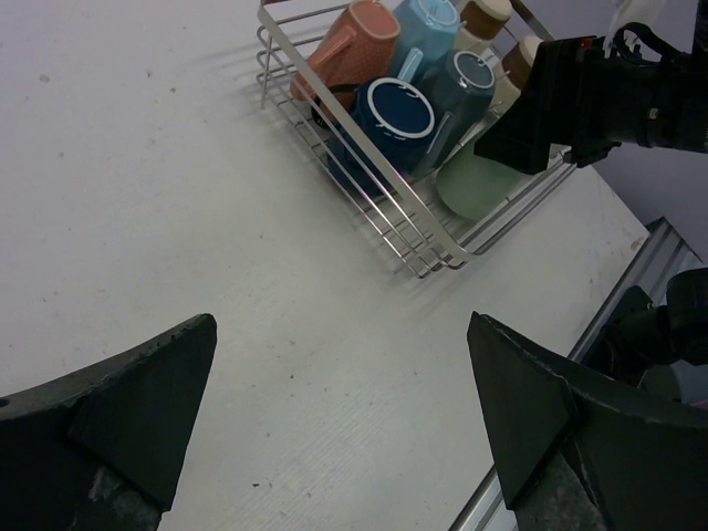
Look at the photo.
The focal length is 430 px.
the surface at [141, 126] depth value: 406 mm.
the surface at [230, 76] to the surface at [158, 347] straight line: 441 mm.
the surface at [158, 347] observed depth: 111 mm.
